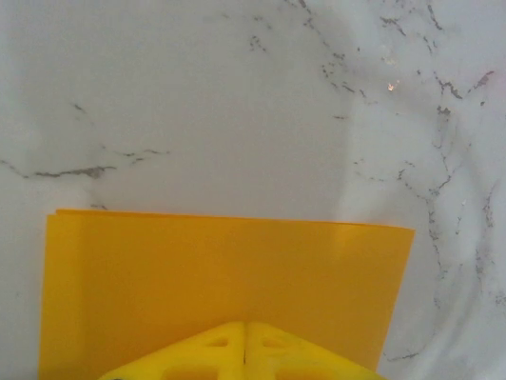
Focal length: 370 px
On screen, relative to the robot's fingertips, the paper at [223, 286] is higher.
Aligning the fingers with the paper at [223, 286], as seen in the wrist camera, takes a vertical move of 2 centimeters up.
